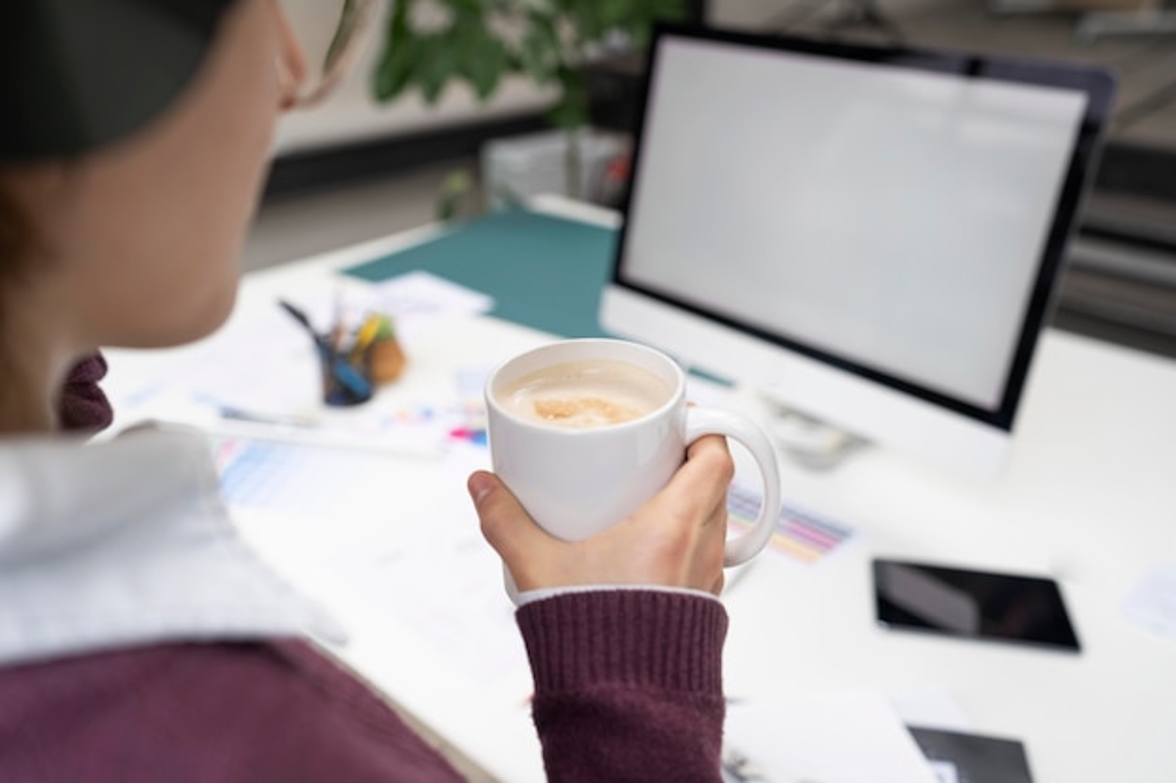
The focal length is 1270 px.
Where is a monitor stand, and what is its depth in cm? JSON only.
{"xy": [808, 436], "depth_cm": 154.8}
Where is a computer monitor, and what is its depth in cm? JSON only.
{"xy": [853, 226], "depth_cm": 143.1}
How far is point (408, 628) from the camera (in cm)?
128.7
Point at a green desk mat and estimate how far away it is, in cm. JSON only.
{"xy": [517, 267], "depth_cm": 221.0}
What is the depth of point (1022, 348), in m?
1.298
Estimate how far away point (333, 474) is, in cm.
152.3
